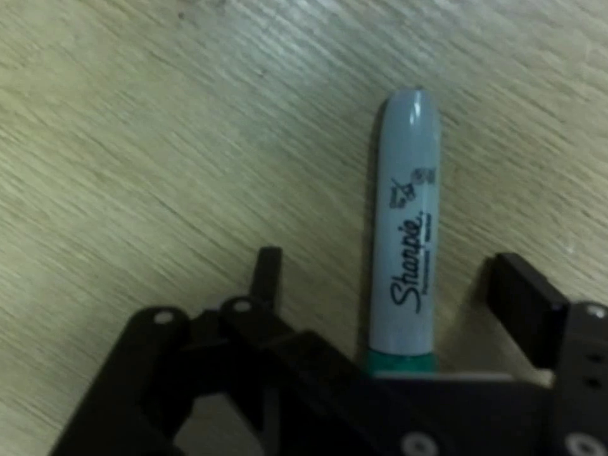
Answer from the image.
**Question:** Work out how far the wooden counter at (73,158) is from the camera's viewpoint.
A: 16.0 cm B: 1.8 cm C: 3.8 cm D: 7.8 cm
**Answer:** A: 16.0 cm

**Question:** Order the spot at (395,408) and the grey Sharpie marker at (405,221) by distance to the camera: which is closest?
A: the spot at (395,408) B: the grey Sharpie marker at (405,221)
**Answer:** A: the spot at (395,408)

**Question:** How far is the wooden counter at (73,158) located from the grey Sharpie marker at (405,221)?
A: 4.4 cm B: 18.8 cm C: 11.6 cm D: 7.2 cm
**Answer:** C: 11.6 cm

